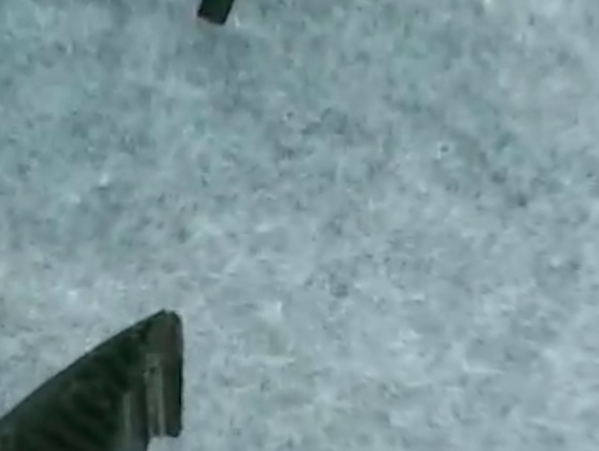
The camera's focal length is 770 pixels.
Operator: Give me the range from the camera to pixel [343, 349].
Robot: about 0.158 m
Operator: How far is pixel [290, 62] from where the picture was taken?
Robot: about 0.144 m
Operator: how about pixel [417, 369], is it farther than 0.35 m from the camera
Reply YES or NO.
Robot: NO
Operator: How far back from the lens is pixel [79, 105]?
Robot: about 0.143 m
Operator: camera to pixel [309, 359] distance pls
Robot: about 0.158 m
